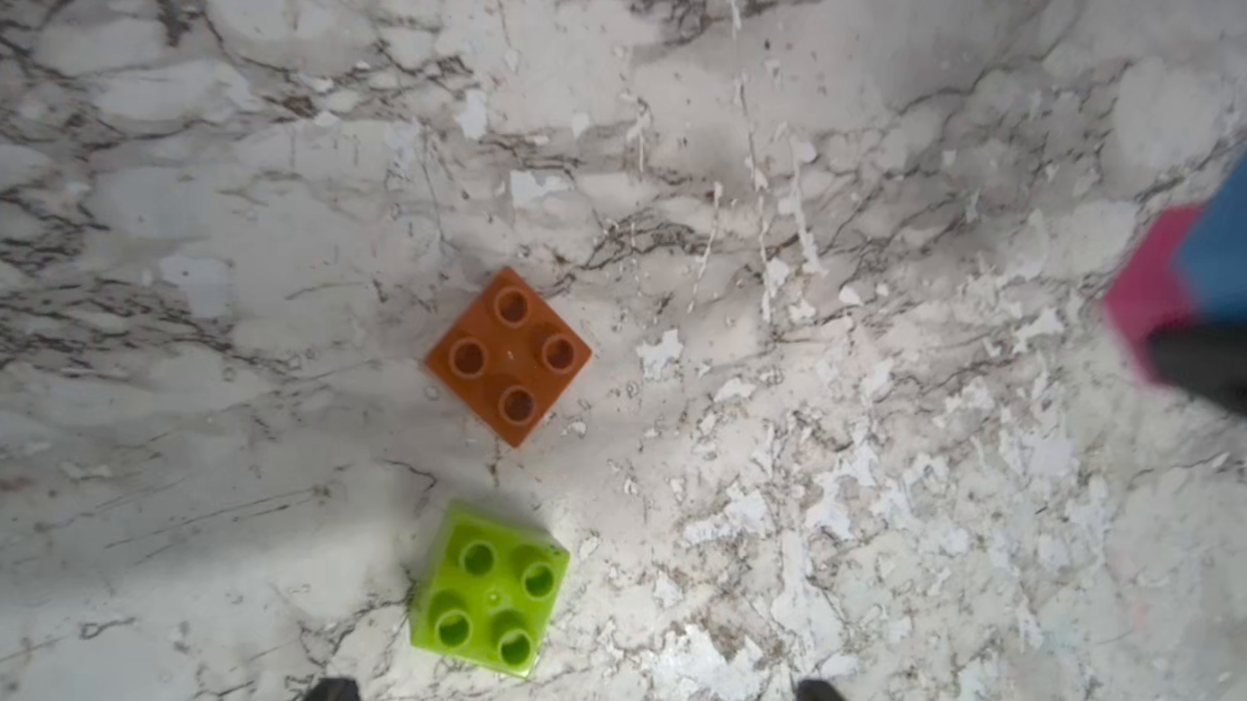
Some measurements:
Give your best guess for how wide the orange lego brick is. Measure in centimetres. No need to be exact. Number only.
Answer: 3
